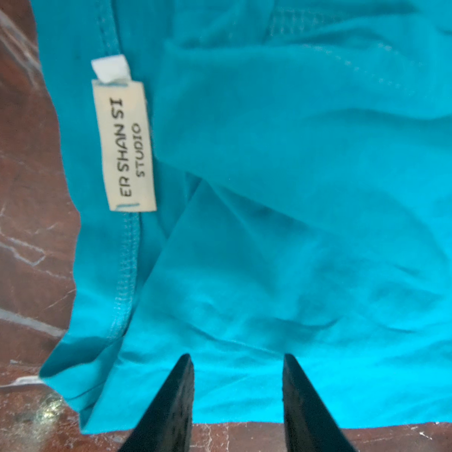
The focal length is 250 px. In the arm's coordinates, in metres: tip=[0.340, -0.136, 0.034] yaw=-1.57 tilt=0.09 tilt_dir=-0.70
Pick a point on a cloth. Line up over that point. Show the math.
Cloth: at (372, 229)
Going straight down, the gripper lands at: (232, 328)
Error right in the picture ≈ 0.049 m
Error up in the picture ≈ 0.048 m
Picture right, in the arm's axes = (cos(yaw), sin(yaw)) = (cos(-1.57), sin(-1.57)) = (0.001, -1.000)
Picture up, in the arm's axes = (-sin(yaw), cos(yaw)) = (1.000, 0.001)
Move = error right × picture right + error up × picture up = 0.049 × (0.001, -1.000) + 0.048 × (1.000, 0.001) = (0.048, -0.049) m
Target = tip + move = (0.340, -0.136) + (0.048, -0.049) = (0.388, -0.185) m
Length of the move = √(0.048² + (-0.049)²) = 0.069 m
Lined up to begin with (within 0.02 m)? 0.069 ≥ 0.02, so no
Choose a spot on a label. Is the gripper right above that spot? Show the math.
Label: at (121, 112)
Going straight down, the gripper lands at: (232, 328)
Error right in the picture ≈ -0.034 m
Error up in the picture ≈ 0.083 m
Picture right, in the arm's axes = (cos(yaw), sin(yaw)) = (cos(-1.57), sin(-1.57)) = (0.001, -1.000)
Picture up, in the arm's axes = (-sin(yaw), cos(yaw)) = (1.000, 0.001)
Move = error right × picture right + error up × picture up = -0.034 × (0.001, -1.000) + 0.083 × (1.000, 0.001) = (0.083, 0.034) m
Target = tip + move = (0.340, -0.136) + (0.083, 0.034) = (0.423, -0.102) m
Length of the move = √(0.083² + 0.034²) = 0.090 m
Lined up (within 0.02 m)? 0.090 ≥ 0.02, so no
